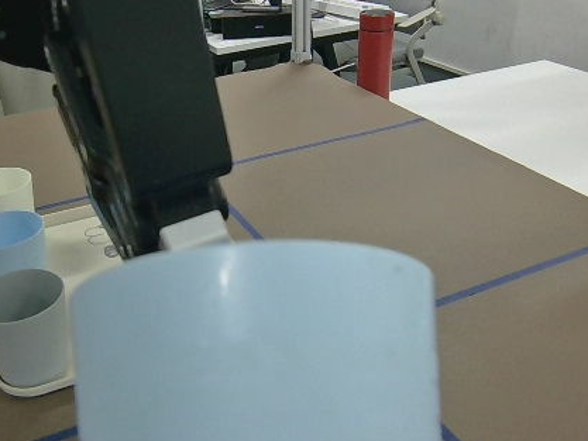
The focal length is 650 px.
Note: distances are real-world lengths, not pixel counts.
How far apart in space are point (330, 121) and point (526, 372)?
602mm

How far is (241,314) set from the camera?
0.142m

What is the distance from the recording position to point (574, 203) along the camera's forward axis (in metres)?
0.823

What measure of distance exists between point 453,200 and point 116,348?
28.69 inches

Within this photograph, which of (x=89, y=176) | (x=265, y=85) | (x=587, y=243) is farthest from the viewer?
(x=265, y=85)

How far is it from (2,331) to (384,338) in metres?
0.430

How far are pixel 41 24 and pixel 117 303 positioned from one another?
0.339ft

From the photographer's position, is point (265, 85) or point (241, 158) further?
point (265, 85)

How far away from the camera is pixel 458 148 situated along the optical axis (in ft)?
3.196

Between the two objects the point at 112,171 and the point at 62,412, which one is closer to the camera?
the point at 112,171

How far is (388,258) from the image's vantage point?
0.156 m

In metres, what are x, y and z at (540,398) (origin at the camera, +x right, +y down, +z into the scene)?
(0.197, 0.142, 0.541)

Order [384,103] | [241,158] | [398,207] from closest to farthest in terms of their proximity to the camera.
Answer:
[398,207], [241,158], [384,103]

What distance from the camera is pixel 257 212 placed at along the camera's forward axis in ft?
2.675

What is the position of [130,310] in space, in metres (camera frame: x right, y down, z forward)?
(-0.037, 0.021, 0.147)

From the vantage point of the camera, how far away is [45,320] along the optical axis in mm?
510

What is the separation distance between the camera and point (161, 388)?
5.63 inches

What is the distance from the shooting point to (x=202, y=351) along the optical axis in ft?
0.462

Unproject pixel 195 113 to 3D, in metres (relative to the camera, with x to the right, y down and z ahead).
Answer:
(-0.027, -0.029, 0.176)

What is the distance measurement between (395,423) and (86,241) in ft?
2.159

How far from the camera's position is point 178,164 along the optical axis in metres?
0.180

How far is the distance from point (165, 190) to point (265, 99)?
3.347 feet
